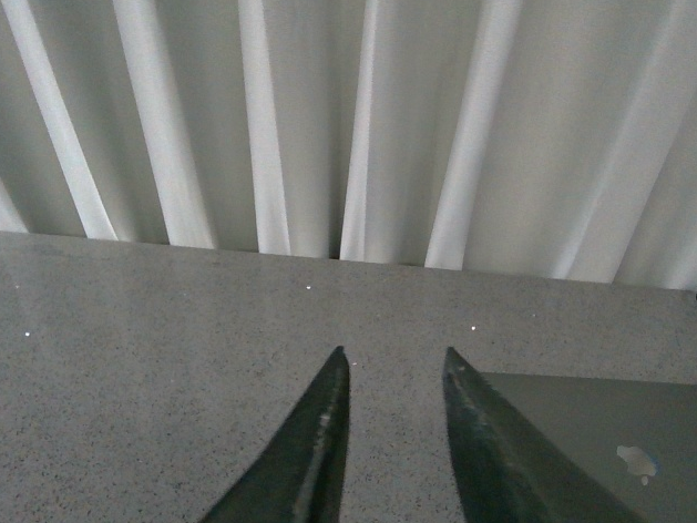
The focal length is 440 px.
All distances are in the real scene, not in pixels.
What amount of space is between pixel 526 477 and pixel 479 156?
1.764ft

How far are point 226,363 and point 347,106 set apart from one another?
354mm

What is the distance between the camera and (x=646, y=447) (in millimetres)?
399

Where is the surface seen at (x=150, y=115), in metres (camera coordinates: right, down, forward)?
(-0.259, -0.190, 0.577)

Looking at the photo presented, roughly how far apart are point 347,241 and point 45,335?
0.40 meters

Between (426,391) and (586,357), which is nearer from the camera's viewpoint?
(426,391)

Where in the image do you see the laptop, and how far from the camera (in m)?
(600, 423), 0.419 m

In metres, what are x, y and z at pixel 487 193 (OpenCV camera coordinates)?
(0.191, -0.094, 0.609)

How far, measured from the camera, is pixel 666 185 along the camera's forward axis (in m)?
0.58

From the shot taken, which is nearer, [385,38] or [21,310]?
[385,38]

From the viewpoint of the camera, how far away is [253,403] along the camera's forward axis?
17.06 inches

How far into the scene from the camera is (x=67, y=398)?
43.2cm

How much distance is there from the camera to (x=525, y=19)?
480 millimetres

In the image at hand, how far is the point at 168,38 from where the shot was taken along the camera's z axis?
21.04 inches

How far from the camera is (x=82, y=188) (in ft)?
2.20

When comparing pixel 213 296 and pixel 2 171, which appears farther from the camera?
pixel 2 171

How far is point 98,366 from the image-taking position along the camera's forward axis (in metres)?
0.47

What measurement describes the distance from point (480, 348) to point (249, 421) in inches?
10.73
